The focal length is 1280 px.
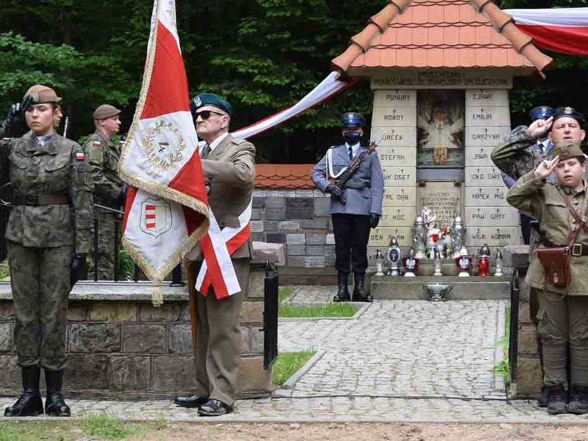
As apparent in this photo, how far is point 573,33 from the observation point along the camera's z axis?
46.5ft

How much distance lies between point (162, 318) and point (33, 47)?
13182mm

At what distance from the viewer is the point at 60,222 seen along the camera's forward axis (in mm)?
7025

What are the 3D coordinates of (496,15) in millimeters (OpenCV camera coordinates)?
(2403, -2437, 15183)

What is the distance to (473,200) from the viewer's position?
15.1m

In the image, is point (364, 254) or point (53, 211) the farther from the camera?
point (364, 254)

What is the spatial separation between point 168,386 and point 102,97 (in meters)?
13.9

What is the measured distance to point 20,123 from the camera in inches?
265

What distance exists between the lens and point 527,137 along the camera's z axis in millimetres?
7382

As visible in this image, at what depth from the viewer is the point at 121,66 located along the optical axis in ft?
70.8

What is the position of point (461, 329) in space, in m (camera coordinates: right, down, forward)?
(1.47, 0.96, 11.28)

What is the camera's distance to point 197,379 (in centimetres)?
737

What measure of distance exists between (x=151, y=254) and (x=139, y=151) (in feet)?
1.86

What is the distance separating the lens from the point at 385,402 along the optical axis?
7.56 m

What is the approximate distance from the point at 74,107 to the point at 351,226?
348 inches

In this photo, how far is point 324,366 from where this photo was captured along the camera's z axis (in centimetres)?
901

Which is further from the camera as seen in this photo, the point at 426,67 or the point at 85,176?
the point at 426,67

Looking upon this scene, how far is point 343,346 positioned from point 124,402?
9.32ft

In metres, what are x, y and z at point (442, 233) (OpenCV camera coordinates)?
(1.74, 0.15, 14.94)

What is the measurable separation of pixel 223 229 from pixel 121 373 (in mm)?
1246

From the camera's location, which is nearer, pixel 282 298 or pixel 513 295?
pixel 513 295
